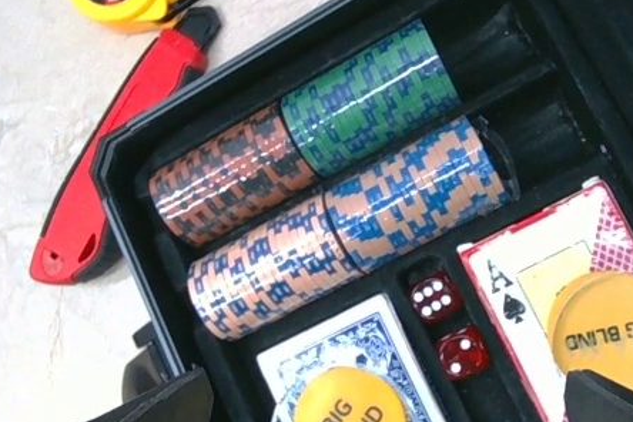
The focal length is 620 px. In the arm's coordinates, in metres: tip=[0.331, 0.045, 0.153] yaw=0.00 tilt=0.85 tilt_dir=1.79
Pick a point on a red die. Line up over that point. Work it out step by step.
Red die: at (459, 348)
Where the gripper would land: (456, 337)
Error right in the image: about 0.001 m
Error up in the image: about -0.005 m
Image right, in the arm's axes = (cos(yaw), sin(yaw)) = (cos(0.00), sin(0.00)) = (1.000, 0.000)
Image up, in the arm's axes = (-sin(yaw), cos(yaw)) = (0.000, 1.000)
Move = error right * image right + error up * image up = 0.001 * (1.000, 0.000) + (-0.005) * (0.000, 1.000) = (0.001, -0.005) m
New position = tip + move = (0.331, 0.045) + (0.001, -0.005) = (0.332, 0.040) m
Length of the move = sqrt(0.001^2 + (-0.005)^2) = 0.005 m
Lined up to begin with (within 0.02 m)? 0.005 < 0.02, so yes
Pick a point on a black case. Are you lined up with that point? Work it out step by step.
Black case: at (619, 81)
Where the gripper would land: (456, 337)
Error right in the image: about 0.065 m
Error up in the image: about 0.094 m
Image right, in the arm's axes = (cos(yaw), sin(yaw)) = (cos(0.00), sin(0.00)) = (1.000, 0.000)
Image up, in the arm's axes = (-sin(yaw), cos(yaw)) = (0.000, 1.000)
Move = error right * image right + error up * image up = 0.065 * (1.000, 0.000) + 0.094 * (0.000, 1.000) = (0.065, 0.094) m
New position = tip + move = (0.331, 0.045) + (0.065, 0.094) = (0.396, 0.139) m
Length of the move = sqrt(0.065^2 + 0.094^2) = 0.114 m
Lined up (within 0.02 m)? 0.114 >= 0.02, so no
